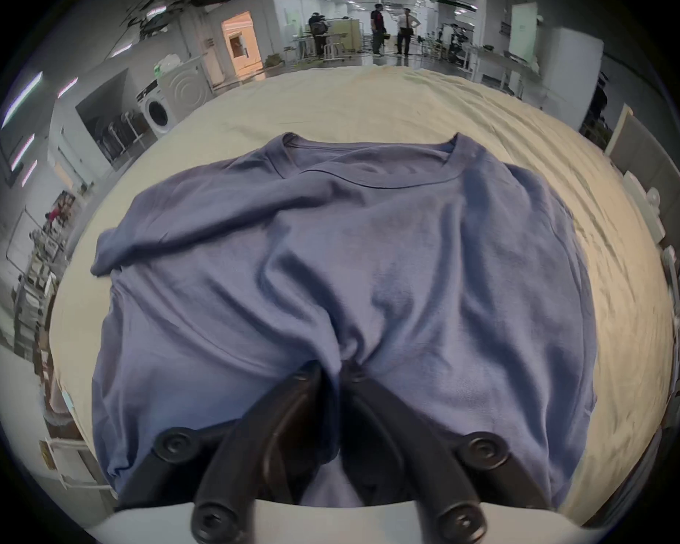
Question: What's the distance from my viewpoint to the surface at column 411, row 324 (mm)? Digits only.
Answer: 113

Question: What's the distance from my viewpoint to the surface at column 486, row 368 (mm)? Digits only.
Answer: 104

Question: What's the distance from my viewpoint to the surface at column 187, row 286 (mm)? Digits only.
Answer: 132

